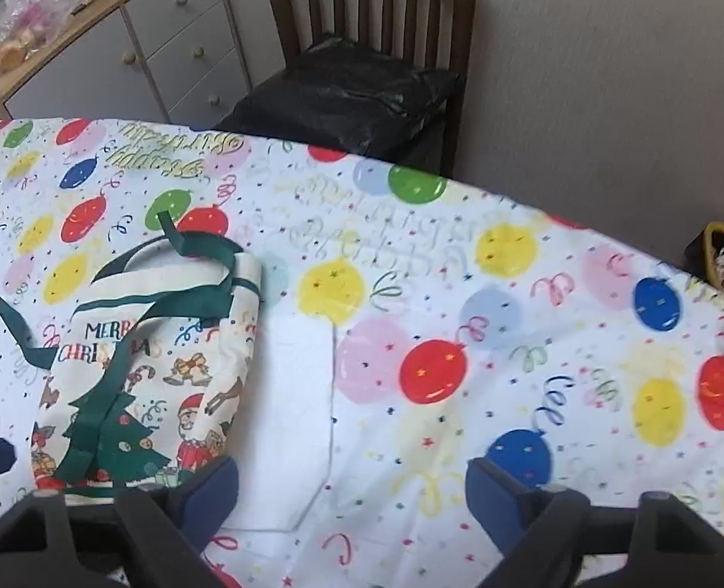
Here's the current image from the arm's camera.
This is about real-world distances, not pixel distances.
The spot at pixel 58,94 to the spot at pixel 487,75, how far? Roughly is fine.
0.80 metres

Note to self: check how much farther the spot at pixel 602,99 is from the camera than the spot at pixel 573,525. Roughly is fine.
0.76 metres

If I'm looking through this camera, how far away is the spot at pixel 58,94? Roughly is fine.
0.60 metres

